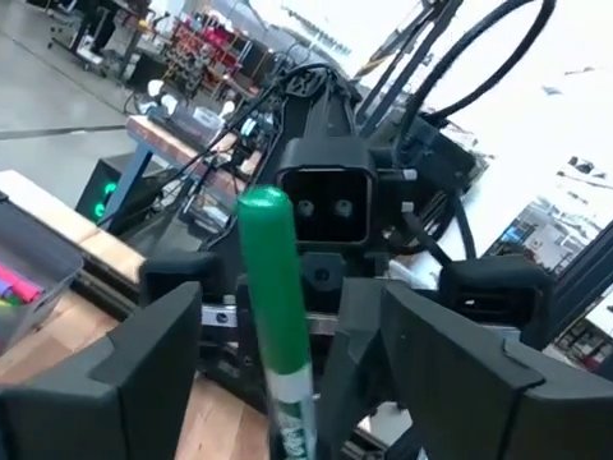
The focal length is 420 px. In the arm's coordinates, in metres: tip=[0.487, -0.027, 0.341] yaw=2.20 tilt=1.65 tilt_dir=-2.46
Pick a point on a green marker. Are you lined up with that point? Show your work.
Green marker: pixel (264, 205)
Spot straight below the gripper: (280, 332)
Offset right in the image ~ -0.023 m
Offset up in the image ~ -0.006 m (measured in the arm's xy plane; from this camera angle, the point appears above the landing spot)
Image right, in the arm's axes = (cos(yaw), sin(yaw)) = (cos(2.20), sin(2.20)) = (-0.589, 0.808)
Image up, in the arm's axes = (-sin(yaw), cos(yaw)) = (-0.808, -0.589)
Move = offset right * image right + offset up * image up = -0.023 * (-0.589, 0.808) + (-0.006) * (-0.808, -0.589) = (0.018, -0.015) m
Goal = tip + move = (0.487, -0.027) + (0.018, -0.015) = (0.505, -0.042) m
Length of the move = sqrt(0.018**2 + (-0.015)**2) = 0.023 m
Lined up (within 0.02 m)? 0.023 >= 0.02, so no
